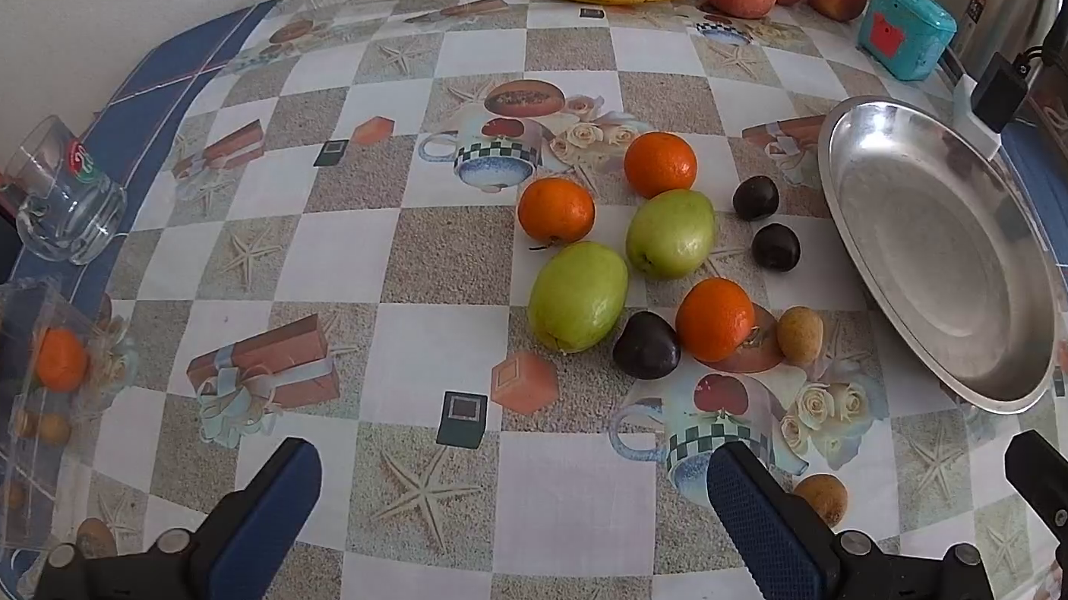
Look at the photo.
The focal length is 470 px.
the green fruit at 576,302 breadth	3.8 cm
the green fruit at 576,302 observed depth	18.5 cm
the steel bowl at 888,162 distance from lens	24.7 cm
